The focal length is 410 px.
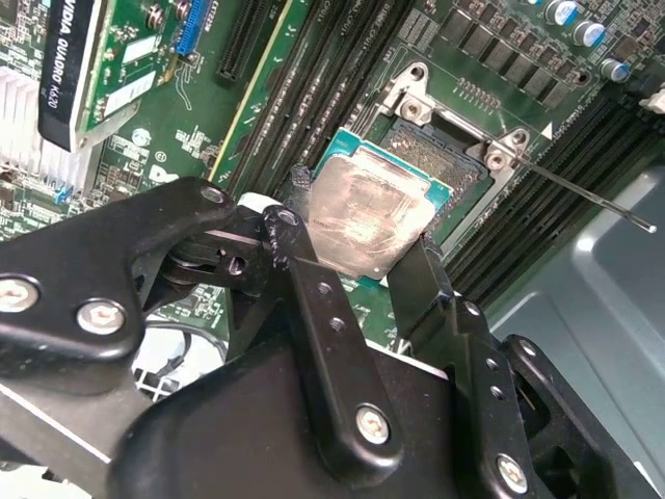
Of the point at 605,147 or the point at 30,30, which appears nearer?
the point at 30,30

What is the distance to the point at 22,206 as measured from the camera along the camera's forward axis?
207 millimetres

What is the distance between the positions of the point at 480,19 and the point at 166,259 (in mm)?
144

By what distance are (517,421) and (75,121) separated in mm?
131

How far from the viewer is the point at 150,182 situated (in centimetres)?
19.9

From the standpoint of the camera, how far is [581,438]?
9.0 cm

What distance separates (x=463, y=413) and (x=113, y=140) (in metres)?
0.18

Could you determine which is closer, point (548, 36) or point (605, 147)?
point (548, 36)

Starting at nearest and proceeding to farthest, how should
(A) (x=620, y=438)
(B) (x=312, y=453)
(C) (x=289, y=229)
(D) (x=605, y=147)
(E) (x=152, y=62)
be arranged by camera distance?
(B) (x=312, y=453), (C) (x=289, y=229), (E) (x=152, y=62), (A) (x=620, y=438), (D) (x=605, y=147)

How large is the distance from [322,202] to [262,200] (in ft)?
0.07

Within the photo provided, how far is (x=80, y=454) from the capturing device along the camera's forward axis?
0.172 feet

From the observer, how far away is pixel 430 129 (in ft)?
0.59

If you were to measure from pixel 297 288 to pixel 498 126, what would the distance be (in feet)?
0.46

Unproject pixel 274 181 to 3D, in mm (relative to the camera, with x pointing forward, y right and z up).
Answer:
(195, -26, 31)

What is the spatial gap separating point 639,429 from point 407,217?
0.391ft

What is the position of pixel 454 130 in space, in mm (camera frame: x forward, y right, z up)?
(181, 55, 52)

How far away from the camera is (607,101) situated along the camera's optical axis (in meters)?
0.17

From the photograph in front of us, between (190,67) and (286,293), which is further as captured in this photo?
(190,67)

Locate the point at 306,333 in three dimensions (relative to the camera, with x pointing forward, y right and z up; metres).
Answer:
(0.074, -0.004, -0.015)

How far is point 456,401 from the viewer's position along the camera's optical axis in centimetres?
8.5

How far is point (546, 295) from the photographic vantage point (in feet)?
0.71

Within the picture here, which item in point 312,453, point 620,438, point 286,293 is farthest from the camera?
point 620,438

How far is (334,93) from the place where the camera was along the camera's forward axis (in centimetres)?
17.2
